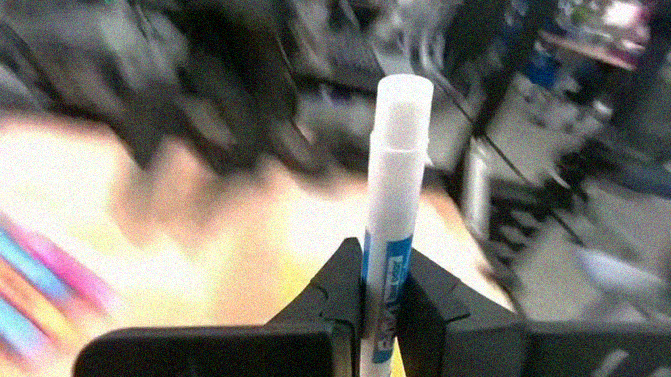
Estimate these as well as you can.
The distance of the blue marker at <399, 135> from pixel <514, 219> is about 697 mm.
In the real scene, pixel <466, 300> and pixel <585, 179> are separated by 730 mm, point to point.
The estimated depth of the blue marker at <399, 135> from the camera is 63 mm.
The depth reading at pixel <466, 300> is 66 mm.
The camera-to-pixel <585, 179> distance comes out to 641 mm.
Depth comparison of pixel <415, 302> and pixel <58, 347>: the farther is pixel <58, 347>.
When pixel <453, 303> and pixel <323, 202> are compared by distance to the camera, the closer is pixel <453, 303>.
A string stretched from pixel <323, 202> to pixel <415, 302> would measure 435 mm.
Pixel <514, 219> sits 669 mm from the camera.
